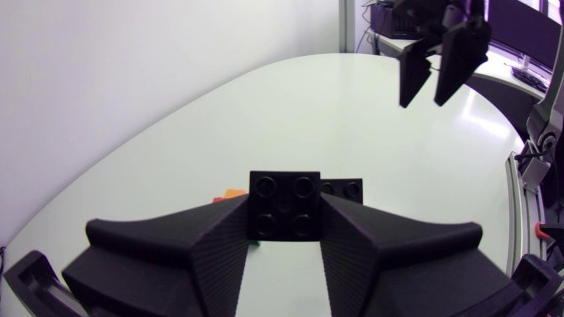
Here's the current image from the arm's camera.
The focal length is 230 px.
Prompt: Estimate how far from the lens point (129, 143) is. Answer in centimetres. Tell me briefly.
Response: Looking through the camera, point (129, 143) is about 52.5 centimetres away.

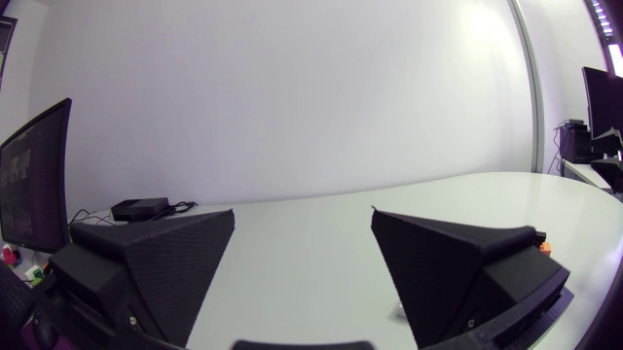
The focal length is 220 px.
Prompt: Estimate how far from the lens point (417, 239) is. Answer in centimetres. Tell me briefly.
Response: Looking through the camera, point (417, 239) is about 6.8 centimetres away.

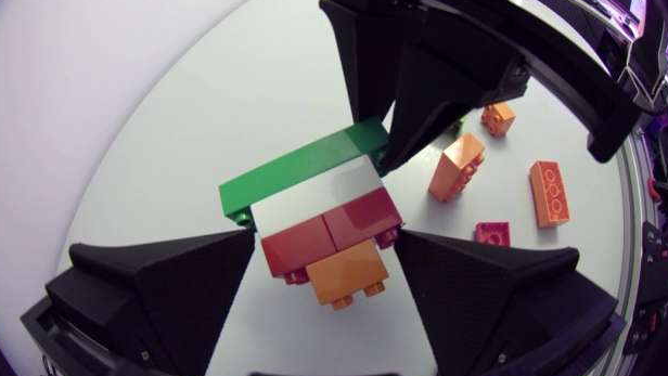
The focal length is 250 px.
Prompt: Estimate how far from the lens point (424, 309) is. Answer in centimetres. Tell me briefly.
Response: Looking through the camera, point (424, 309) is about 8.7 centimetres away.

